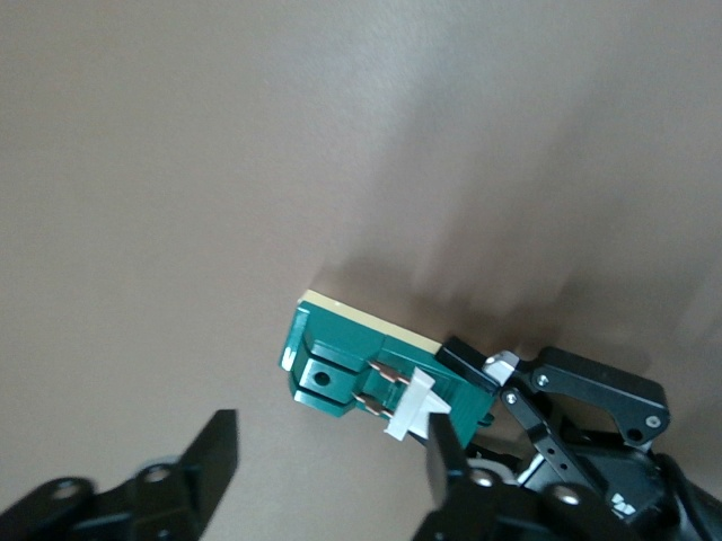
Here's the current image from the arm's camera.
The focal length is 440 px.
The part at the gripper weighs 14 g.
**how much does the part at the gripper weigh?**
It weighs 14 g.

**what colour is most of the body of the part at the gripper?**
dark green

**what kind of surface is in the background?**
plain beige-grey surface

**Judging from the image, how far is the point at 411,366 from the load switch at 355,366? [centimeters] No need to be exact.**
Roughly 3 centimeters.

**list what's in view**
switch-like part, black gripper fingers, plain surface

